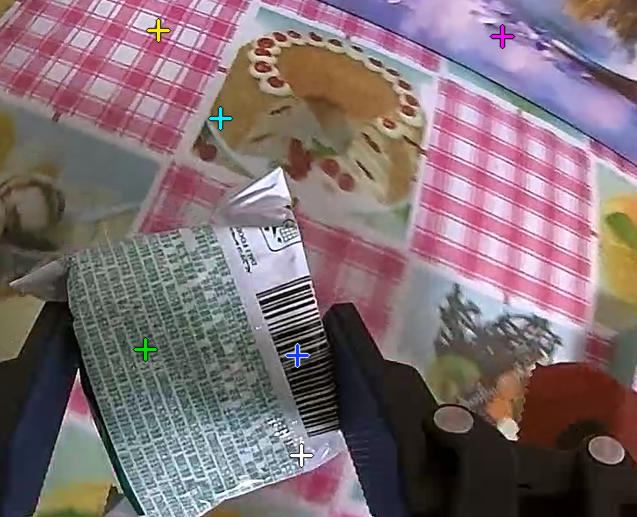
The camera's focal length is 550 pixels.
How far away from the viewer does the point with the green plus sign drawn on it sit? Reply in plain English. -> About 4.0 inches.
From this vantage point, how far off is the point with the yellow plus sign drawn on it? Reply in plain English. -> Close to 10.5 inches.
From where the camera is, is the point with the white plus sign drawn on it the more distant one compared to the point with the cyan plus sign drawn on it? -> No.
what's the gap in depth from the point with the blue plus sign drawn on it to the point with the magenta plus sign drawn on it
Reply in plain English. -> Roughly 7.7 inches farther from the camera.
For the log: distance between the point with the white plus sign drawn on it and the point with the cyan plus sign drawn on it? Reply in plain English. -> Somewhere around 7.6 inches.
